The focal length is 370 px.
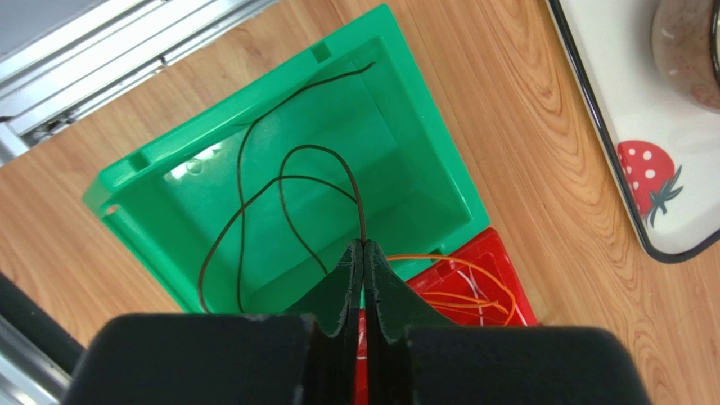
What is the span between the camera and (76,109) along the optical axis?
8.95 inches

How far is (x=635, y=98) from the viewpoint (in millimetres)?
275

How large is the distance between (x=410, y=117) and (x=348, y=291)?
115 mm

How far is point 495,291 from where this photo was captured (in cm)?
20.1

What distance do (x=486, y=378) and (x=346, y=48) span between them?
14.9cm

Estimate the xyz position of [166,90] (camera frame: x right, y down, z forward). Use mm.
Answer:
(-118, -69, 216)

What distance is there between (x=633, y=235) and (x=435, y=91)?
0.729 ft

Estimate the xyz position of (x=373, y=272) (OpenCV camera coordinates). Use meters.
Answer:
(0.002, 0.020, 0.107)

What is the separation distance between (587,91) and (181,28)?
0.912 feet

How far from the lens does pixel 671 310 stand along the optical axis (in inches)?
13.60

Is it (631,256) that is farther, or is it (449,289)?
(631,256)

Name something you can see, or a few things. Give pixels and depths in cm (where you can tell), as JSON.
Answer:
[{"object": "end bin", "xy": [423, 127], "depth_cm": 17.2}, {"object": "dark wire", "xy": [258, 194]}]

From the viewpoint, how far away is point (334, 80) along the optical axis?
228 millimetres

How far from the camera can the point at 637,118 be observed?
28.0cm

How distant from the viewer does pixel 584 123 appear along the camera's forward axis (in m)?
0.28

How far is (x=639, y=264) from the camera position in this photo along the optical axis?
32.3 centimetres

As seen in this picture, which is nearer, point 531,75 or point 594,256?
point 531,75
